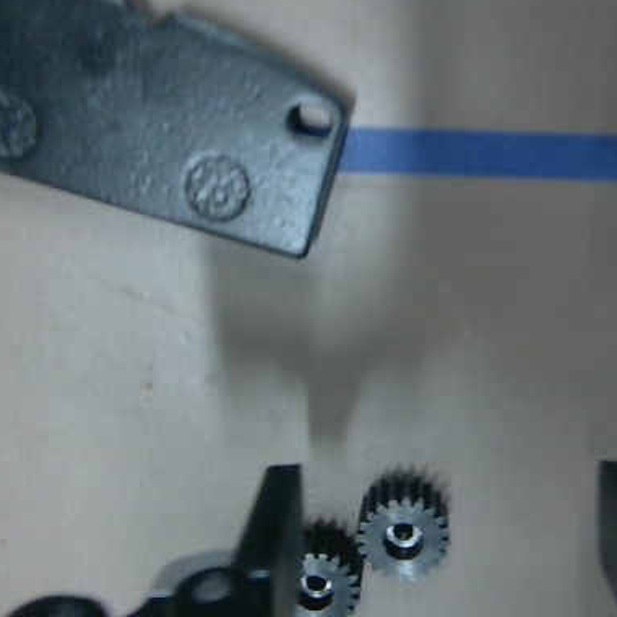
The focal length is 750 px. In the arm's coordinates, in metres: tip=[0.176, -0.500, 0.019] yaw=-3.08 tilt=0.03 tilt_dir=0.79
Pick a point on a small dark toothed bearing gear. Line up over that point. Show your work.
Small dark toothed bearing gear: at (403, 526)
Going straight down, the gripper lands at: (444, 458)
Offset right in the picture ≈ -0.010 m
Offset up in the picture ≈ -0.015 m
Picture right, in the arm's axes = (cos(yaw), sin(yaw)) = (cos(-3.08), sin(-3.08)) = (-0.998, -0.062)
Picture up, in the arm's axes = (-sin(yaw), cos(yaw)) = (0.062, -0.998)
Move = offset right · picture right + offset up · picture up = -0.010 · (-0.998, -0.062) + (-0.015) · (0.062, -0.998) = (0.009, 0.016) m
Target = tip + move = (0.176, -0.500) + (0.009, 0.016) = (0.185, -0.484) m
Distance to move = √(0.009² + 0.016²) = 0.018 m
Lined up before the move (within 0.02 m)? 0.018 < 0.02, so yes
